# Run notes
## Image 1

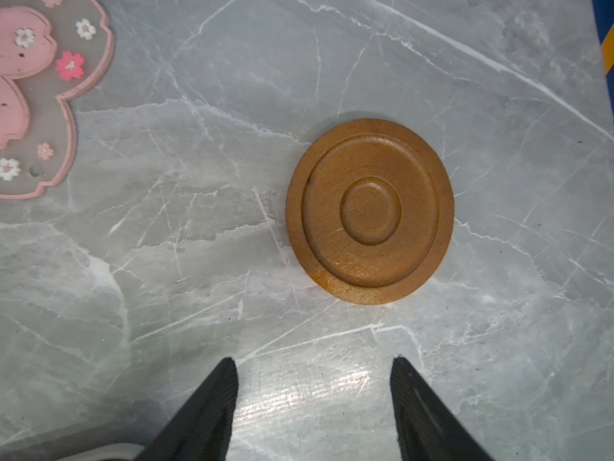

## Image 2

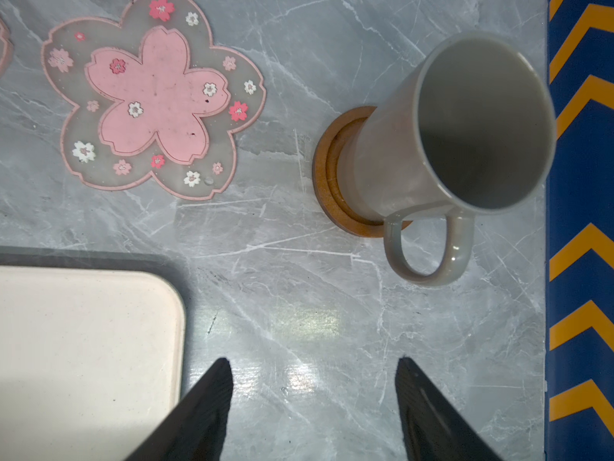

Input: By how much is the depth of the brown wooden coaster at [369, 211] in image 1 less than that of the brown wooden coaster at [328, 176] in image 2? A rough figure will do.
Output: 0.05 m.
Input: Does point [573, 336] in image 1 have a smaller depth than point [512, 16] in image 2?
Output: Yes.
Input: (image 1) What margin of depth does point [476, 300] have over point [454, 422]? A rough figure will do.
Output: Approx. 0.12 m.
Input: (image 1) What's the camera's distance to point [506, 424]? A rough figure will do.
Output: Approx. 0.19 m.
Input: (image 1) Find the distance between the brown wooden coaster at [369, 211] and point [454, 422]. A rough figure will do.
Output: Approx. 0.12 m.
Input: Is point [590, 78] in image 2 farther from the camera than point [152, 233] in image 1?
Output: Yes.
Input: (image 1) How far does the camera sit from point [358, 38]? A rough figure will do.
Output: Approx. 0.17 m.
